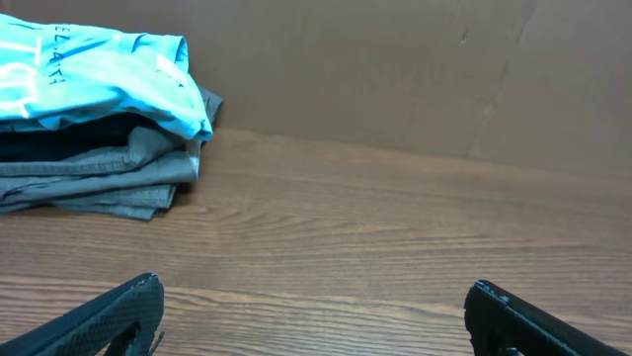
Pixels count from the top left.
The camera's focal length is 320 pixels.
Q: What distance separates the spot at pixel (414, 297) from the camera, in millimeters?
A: 318 mm
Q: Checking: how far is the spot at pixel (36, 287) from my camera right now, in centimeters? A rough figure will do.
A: 26 cm
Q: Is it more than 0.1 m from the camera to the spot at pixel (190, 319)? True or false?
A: True
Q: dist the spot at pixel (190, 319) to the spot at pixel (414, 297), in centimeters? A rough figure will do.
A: 21 cm
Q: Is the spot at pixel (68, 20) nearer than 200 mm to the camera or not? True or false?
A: False
